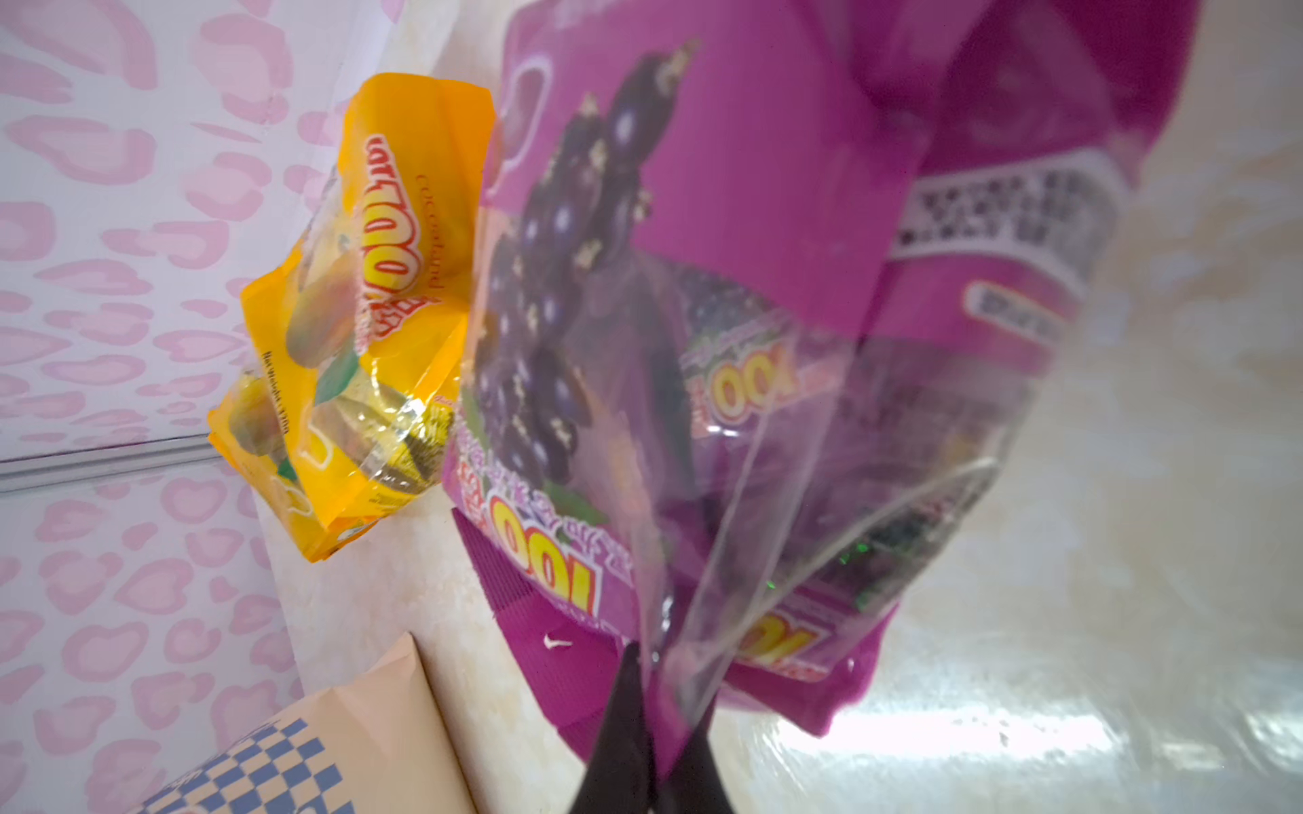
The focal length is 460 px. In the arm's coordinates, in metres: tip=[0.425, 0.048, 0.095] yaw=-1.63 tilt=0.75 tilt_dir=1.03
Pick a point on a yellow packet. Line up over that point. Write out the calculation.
Yellow packet: pixel (355, 317)
Spot straight below the gripper: (796, 534)
Error right in the image ~ -0.144 m
Error up in the image ~ 0.072 m
Image right, in the arm's axes = (cos(yaw), sin(yaw)) = (cos(-1.63), sin(-1.63)) = (-0.059, -0.998)
Image up, in the arm's axes = (-sin(yaw), cos(yaw)) = (0.998, -0.059)
Move = error right * image right + error up * image up = -0.144 * (-0.059, -0.998) + 0.072 * (0.998, -0.059) = (0.080, 0.139) m
Target = tip + move = (0.425, 0.048) + (0.080, 0.139) = (0.505, 0.187) m
Length of the move = sqrt(0.080**2 + 0.139**2) = 0.160 m
Lined up already (within 0.02 m)? 0.160 >= 0.02, so no
